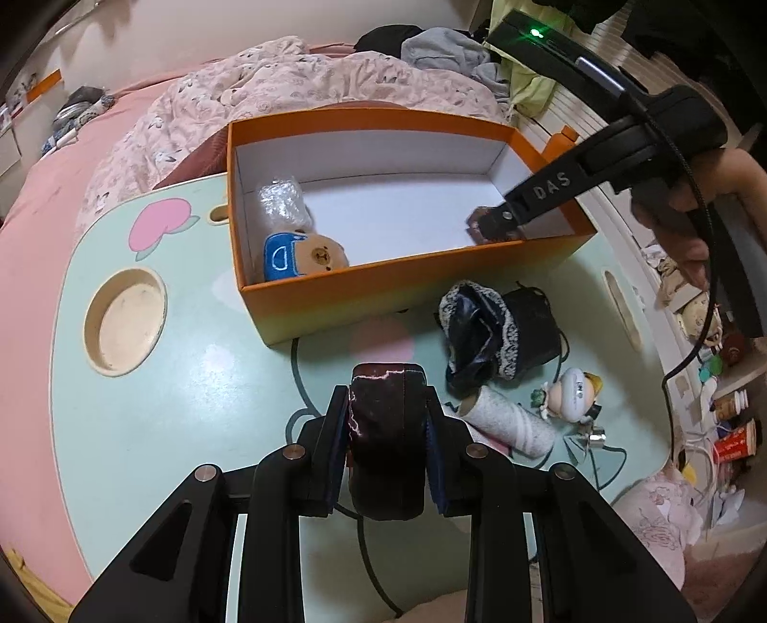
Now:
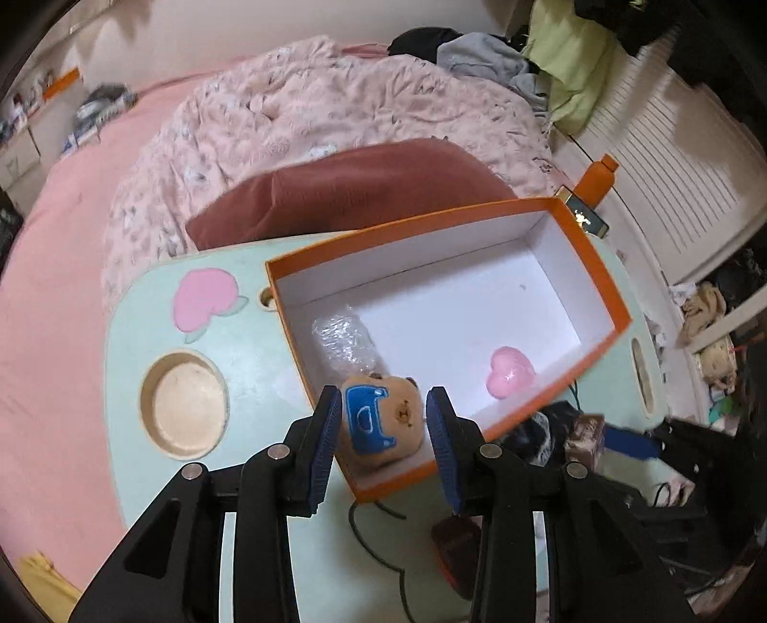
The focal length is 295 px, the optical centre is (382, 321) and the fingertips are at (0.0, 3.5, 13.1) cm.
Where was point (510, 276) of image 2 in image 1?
[467, 195]
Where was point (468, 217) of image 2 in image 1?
[425, 124]
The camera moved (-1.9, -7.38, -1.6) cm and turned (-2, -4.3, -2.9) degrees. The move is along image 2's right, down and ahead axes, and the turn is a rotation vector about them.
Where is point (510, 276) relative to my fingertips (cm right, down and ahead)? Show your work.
In image 1: (467, 195)
Lens distortion: too large to triangulate
Estimated depth ≈ 24.8 cm
Right of the camera ≈ 11.6 cm
Down from the camera ≈ -4.1 cm
From the fingertips = (right, down, depth) - fingertips = (11.6, -4.1, 24.8) - (0.0, 3.5, 13.1) = (11.6, -7.6, 11.7) cm
Between the fingers? no
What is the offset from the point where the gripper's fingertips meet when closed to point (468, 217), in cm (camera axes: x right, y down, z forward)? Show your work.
In image 1: (425, 124)
Lens distortion: too large to triangulate
Estimated depth ≈ 19.2 cm
Right of the camera ≈ 6.0 cm
Down from the camera ≈ -7.3 cm
From the fingertips = (right, down, depth) - fingertips = (6.0, -7.3, 19.2) - (0.0, 3.5, 13.1) = (6.0, -10.8, 6.1) cm
Between the fingers? no
